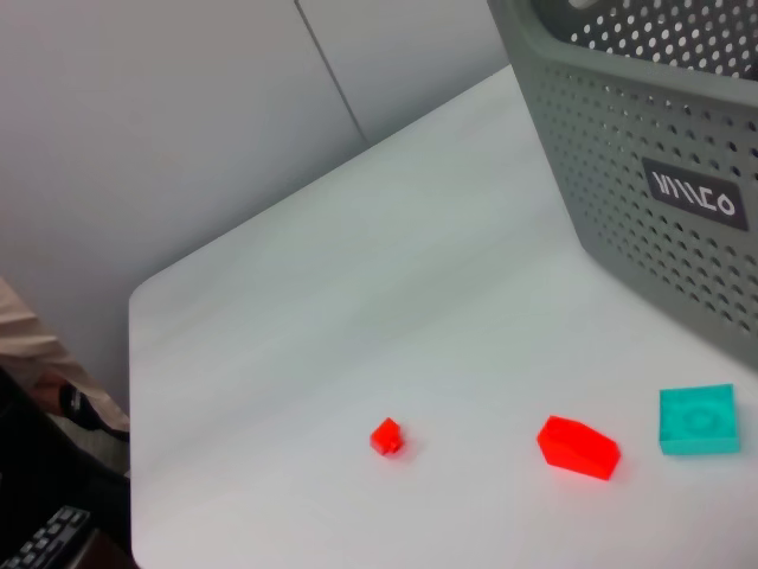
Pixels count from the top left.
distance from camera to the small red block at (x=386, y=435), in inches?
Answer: 15 in.
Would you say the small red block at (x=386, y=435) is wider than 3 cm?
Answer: No.
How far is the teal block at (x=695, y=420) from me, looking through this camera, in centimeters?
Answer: 32 cm.
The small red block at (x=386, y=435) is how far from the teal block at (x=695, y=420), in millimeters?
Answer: 155 mm.
